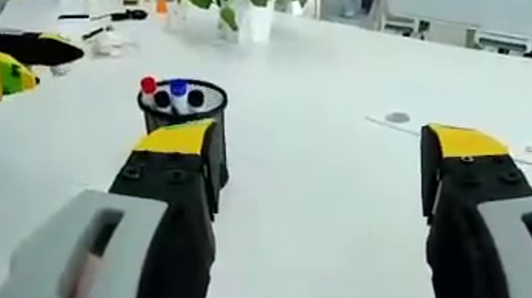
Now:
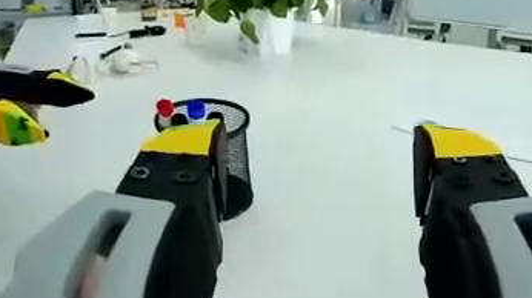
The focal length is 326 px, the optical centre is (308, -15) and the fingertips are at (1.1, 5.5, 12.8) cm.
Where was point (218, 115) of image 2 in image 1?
[199, 94]
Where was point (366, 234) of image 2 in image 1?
[344, 219]
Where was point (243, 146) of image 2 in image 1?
[221, 127]
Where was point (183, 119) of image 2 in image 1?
[166, 96]
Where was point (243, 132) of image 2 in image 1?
[221, 113]
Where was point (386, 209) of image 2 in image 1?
[368, 199]
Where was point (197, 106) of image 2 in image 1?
[179, 85]
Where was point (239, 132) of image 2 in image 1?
[216, 112]
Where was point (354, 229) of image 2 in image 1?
[331, 214]
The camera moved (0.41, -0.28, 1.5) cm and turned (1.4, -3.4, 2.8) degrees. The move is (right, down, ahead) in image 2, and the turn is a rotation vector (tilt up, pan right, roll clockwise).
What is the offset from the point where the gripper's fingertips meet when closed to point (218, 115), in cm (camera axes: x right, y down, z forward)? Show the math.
In image 1: (199, 94)
Lens distortion: too large to triangulate
Depth: about 24.3 cm
Right of the camera: about -7.3 cm
Down from the camera: about 10.6 cm
Offset = (right, down, depth) - fingertips = (-7.3, 10.6, 24.3) - (1.1, 5.5, 12.8) = (-8.4, 5.1, 11.5) cm
Between the fingers? no
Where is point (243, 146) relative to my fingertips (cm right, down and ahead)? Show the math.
In image 1: (221, 127)
Lens distortion: too large to triangulate
Depth: about 26.0 cm
Right of the camera: about -5.8 cm
Down from the camera: about 14.4 cm
Offset = (right, down, depth) - fingertips = (-5.8, 14.4, 26.0) - (1.1, 5.5, 12.8) = (-6.9, 8.9, 13.2) cm
Between the fingers? no
